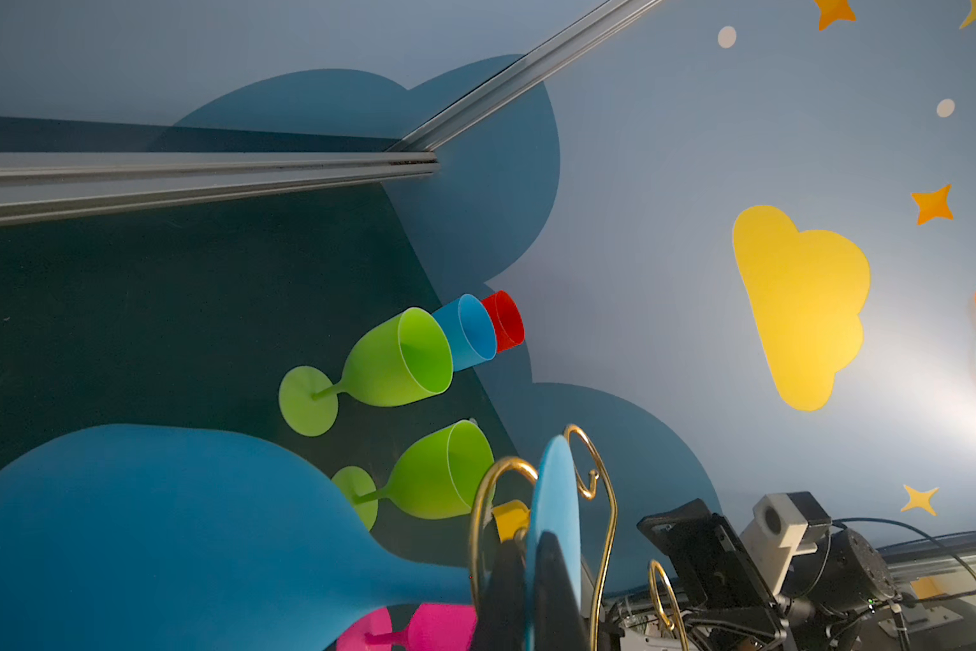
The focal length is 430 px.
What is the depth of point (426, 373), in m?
0.445
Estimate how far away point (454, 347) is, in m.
0.507
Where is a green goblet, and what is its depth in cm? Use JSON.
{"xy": [400, 362], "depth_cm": 38.0}
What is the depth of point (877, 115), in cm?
60.5
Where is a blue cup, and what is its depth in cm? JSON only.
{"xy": [463, 317], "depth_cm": 55.3}
